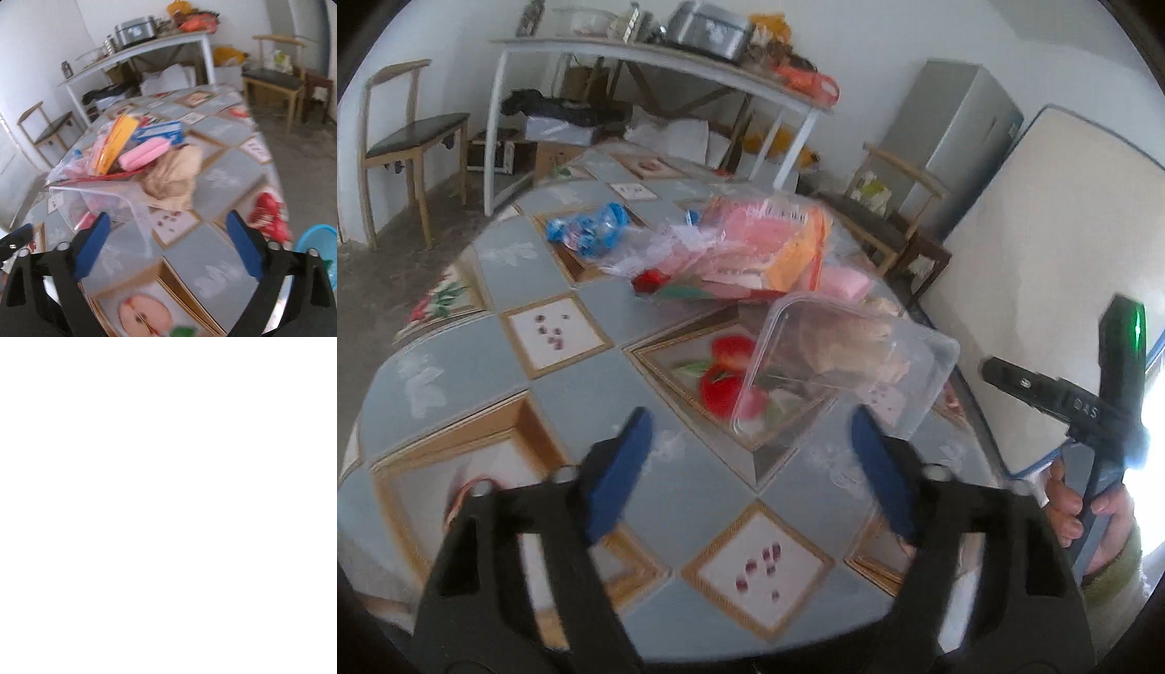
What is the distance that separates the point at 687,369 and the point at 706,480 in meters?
0.08

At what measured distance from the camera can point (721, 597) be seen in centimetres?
12.0

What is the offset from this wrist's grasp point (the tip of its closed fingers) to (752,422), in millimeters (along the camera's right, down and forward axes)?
(0, 30, 84)

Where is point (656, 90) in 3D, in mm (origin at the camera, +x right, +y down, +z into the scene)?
(-624, -1551, 1565)

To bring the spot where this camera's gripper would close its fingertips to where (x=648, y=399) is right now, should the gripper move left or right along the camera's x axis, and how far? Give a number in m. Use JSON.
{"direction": "left", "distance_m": 0.067}

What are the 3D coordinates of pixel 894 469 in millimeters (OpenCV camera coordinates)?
(41, 41, 80)

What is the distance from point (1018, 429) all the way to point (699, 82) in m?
2.66

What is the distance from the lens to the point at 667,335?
240mm

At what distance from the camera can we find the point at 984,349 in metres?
1.36

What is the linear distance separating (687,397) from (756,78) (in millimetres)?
900

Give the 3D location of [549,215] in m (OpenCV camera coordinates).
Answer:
(-0.226, -0.126, 0.283)

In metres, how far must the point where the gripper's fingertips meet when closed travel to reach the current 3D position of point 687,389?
0.09

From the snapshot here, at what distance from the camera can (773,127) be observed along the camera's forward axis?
125.9cm

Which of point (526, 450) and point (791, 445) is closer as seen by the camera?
point (526, 450)

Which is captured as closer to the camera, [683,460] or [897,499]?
[897,499]

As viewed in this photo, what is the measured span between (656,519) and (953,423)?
0.32 m

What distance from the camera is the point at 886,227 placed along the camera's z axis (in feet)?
4.21

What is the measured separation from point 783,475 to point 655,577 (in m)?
0.10

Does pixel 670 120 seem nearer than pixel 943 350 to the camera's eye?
No

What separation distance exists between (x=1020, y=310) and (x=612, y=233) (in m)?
1.75

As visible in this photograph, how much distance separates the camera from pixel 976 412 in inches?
50.65

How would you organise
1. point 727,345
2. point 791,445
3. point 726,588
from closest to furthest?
point 726,588 < point 791,445 < point 727,345

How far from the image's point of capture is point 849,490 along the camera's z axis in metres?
0.20

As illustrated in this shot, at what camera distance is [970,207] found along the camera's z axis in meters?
1.58

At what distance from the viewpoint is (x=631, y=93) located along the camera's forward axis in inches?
58.04

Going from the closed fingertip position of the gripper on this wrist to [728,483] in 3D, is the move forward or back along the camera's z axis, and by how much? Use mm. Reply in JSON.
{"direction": "forward", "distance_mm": 43}

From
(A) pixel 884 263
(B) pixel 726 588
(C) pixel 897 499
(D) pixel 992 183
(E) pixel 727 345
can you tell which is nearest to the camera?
(C) pixel 897 499
